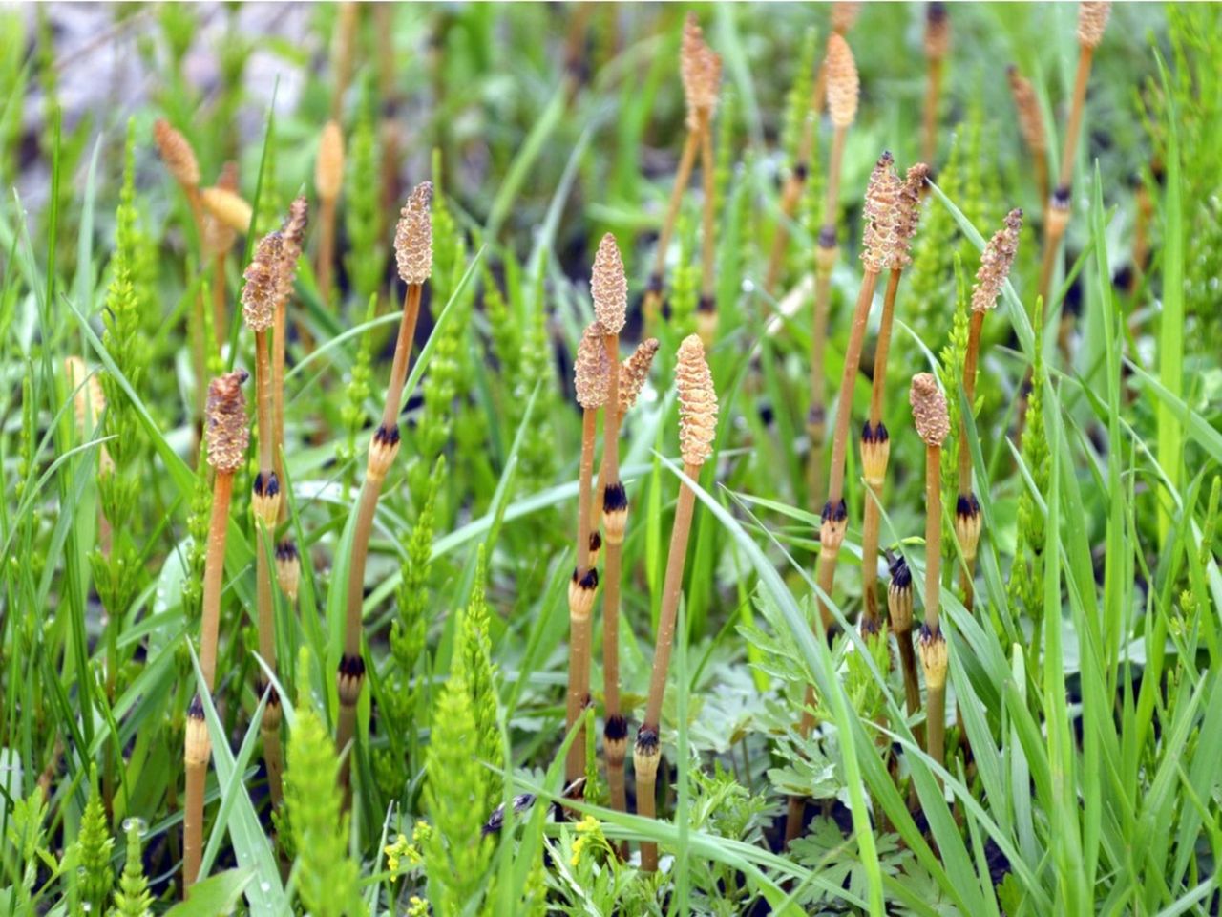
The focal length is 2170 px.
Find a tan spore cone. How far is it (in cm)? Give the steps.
Position in the image: (695, 402)
Edges: (692, 335), (699, 465)
Span in pixels = sqrt((699 - 692)^2 + (465 - 335)^2) = 130 px
Actual span: about 2.9 cm
Distance from the camera = focal length * actual span / span in pixels = 2170 * 2.9 / 130 = 48.4 cm
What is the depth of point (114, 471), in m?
0.588
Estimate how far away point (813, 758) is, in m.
0.518
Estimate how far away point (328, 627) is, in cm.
54.5
